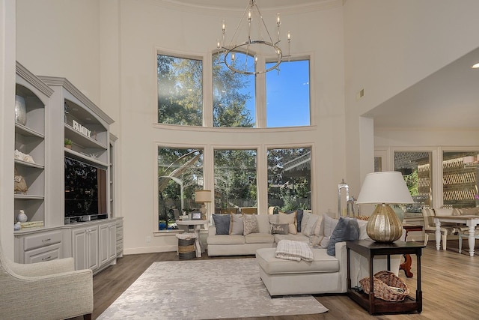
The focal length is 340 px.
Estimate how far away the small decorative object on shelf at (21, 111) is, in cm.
374.4
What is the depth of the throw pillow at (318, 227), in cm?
591.8
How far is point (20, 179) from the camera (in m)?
3.732
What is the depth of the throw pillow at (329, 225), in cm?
497.3
